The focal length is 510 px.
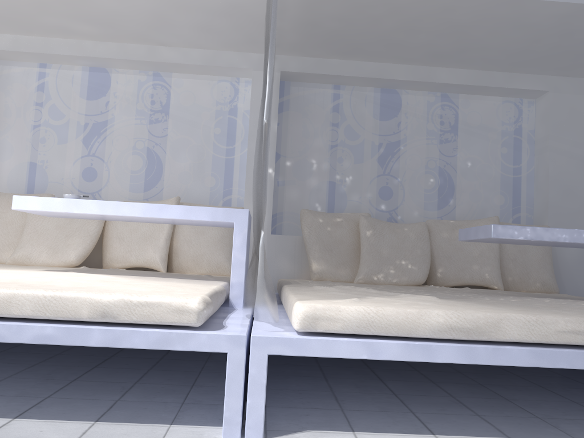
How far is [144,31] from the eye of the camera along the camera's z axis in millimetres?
3393

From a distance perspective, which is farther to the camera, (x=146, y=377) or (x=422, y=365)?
(x=422, y=365)

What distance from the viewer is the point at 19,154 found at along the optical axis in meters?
3.70

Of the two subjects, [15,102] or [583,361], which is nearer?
[583,361]

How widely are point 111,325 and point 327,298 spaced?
0.71 meters

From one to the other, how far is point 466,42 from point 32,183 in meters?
3.18

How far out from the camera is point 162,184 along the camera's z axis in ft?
12.3

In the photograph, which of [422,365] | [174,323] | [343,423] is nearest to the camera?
[174,323]

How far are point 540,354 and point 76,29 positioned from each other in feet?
11.0

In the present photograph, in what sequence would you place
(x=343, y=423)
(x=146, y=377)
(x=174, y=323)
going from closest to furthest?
(x=174, y=323)
(x=343, y=423)
(x=146, y=377)

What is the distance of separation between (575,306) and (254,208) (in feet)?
4.53

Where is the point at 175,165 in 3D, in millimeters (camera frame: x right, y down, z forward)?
(-865, -396, 3752)

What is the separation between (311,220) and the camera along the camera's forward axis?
351 cm

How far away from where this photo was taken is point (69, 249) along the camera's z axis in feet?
10.5

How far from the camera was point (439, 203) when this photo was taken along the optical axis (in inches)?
151

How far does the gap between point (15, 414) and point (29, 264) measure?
5.92 feet

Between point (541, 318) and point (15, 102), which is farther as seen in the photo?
point (15, 102)

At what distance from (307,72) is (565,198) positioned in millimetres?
2088

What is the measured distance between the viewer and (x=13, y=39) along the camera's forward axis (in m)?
3.56

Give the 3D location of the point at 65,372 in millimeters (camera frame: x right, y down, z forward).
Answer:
(-958, 651, 2143)

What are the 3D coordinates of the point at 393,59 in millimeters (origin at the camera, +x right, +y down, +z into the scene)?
(729, -1142, 3624)

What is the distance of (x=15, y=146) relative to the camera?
370 centimetres

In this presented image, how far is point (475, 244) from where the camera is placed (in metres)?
3.47
